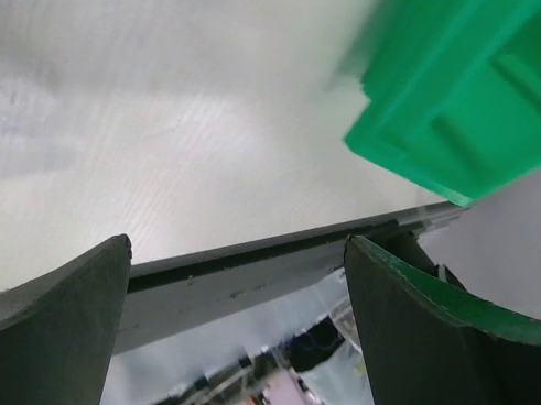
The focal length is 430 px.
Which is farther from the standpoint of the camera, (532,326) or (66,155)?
(66,155)

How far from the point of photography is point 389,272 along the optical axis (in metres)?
0.110

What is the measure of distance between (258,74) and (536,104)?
20.0 cm

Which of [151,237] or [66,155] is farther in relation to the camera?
[151,237]

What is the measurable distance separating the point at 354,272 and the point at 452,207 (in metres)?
0.678

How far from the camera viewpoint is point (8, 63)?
4.44 inches

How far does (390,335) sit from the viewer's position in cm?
10.9

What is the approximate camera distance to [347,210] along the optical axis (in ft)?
1.392

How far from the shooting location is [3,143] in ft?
0.440

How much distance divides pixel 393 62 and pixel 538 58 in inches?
6.47

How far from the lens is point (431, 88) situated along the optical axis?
0.180 metres

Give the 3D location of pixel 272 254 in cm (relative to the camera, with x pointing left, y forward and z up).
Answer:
(-0.2, 40.8, -4.9)

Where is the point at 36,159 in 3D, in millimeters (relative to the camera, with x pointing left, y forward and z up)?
(83, 147, 15)

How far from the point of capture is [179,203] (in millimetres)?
231

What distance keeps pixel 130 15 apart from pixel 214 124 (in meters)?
0.072

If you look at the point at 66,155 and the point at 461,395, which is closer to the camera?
the point at 461,395

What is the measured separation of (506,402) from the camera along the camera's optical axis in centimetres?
6.3

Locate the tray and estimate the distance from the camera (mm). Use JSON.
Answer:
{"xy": [480, 66], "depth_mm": 170}
